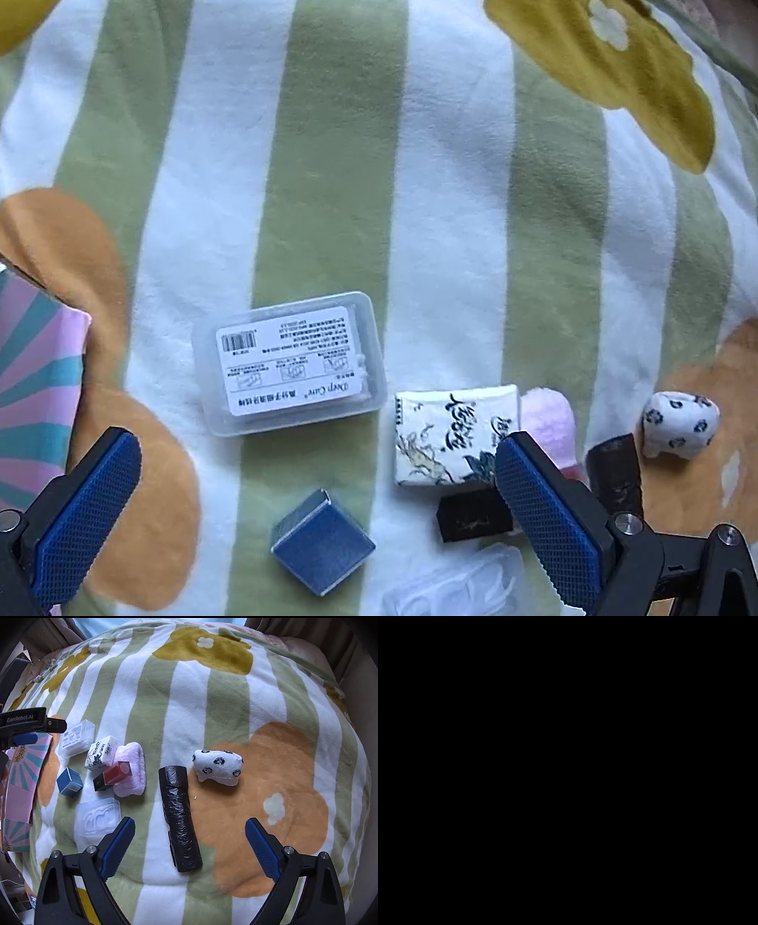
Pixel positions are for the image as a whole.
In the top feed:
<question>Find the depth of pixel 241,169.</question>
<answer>22.5 cm</answer>
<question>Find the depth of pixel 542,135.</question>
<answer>24.5 cm</answer>
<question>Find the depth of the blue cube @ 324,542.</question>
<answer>18.8 cm</answer>
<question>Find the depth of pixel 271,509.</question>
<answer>20.5 cm</answer>
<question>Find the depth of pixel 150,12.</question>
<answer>21.2 cm</answer>
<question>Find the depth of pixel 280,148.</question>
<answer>22.8 cm</answer>
